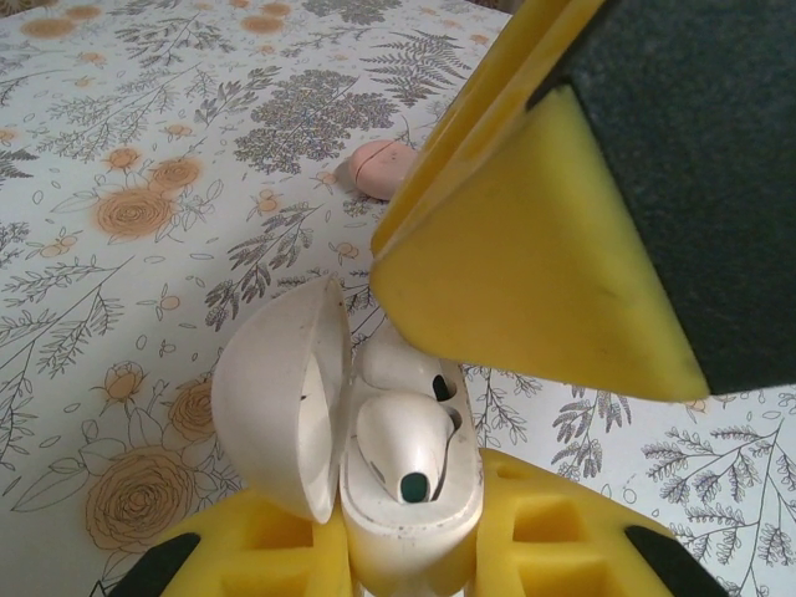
Q1. Is the small pink rounded puck @ (379, 164) at a smaller or larger distance from the camera than the charging case @ (289, 388)? Say closer or farther.
A1. Farther

Q2. Taking the white earbud @ (404, 429) as the starting point, is the small pink rounded puck @ (379, 164) up or down in the frame?
A2. Up

Q3. Quick one: is the white earbud @ (404, 429) farther from the lens than the small pink rounded puck @ (379, 164), or closer?
A3. Closer

Q4. With the gripper fingers opening to 3 cm, is the white earbud @ (404, 429) too wide to fit between them?
A4. No

